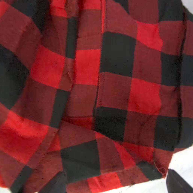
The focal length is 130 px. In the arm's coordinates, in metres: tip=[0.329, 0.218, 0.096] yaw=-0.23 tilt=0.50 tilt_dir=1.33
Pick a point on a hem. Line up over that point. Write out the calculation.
Hem: at (102, 185)
Where the gripper would land: (113, 154)
Error right in the image: about -0.013 m
Error up in the image: about -0.040 m
Image right, in the arm's axes = (cos(yaw), sin(yaw)) = (cos(-0.23), sin(-0.23)) = (0.974, -0.228)
Image up, in the arm's axes = (-sin(yaw), cos(yaw)) = (0.228, 0.974)
Move = error right * image right + error up * image up = -0.013 * (0.974, -0.228) + (-0.040) * (0.228, 0.974) = (-0.022, -0.036) m
Target = tip + move = (0.329, 0.218) + (-0.022, -0.036) = (0.307, 0.182) m
Length of the move = sqrt((-0.022)^2 + (-0.036)^2) = 0.042 m
Lined up before the move (within 0.02 m)? 0.042 >= 0.02, so no
